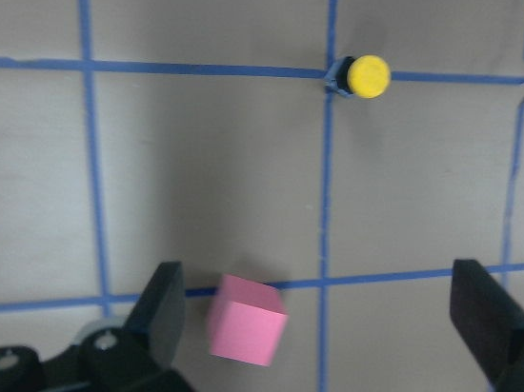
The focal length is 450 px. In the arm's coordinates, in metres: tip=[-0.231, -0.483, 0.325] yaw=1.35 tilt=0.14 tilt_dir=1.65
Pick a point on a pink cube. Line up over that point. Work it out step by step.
Pink cube: at (249, 316)
Going straight down, the gripper lands at: (262, 150)
Gap right in the image ~ -0.020 m
Gap up in the image ~ -0.155 m
Image right, in the arm's axes = (cos(yaw), sin(yaw)) = (cos(1.35), sin(1.35)) = (0.219, 0.976)
Image up, in the arm's axes = (-sin(yaw), cos(yaw)) = (-0.976, 0.219)
Move = gap right * image right + gap up * image up = -0.020 * (0.219, 0.976) + (-0.155) * (-0.976, 0.219) = (0.147, -0.053) m
Target = tip + move = (-0.231, -0.483) + (0.147, -0.053) = (-0.084, -0.536) m
Length of the move = sqrt(0.147**2 + (-0.053)**2) = 0.156 m
Lined up before the move (within 0.02 m)? 0.156 >= 0.02, so no
